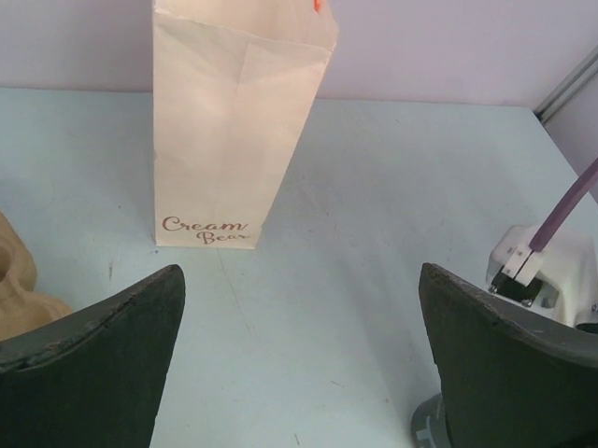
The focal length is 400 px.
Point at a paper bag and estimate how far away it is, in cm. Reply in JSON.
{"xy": [244, 50], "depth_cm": 26.2}
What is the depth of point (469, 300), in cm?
10.5
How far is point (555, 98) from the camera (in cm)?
82.0
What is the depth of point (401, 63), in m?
0.645
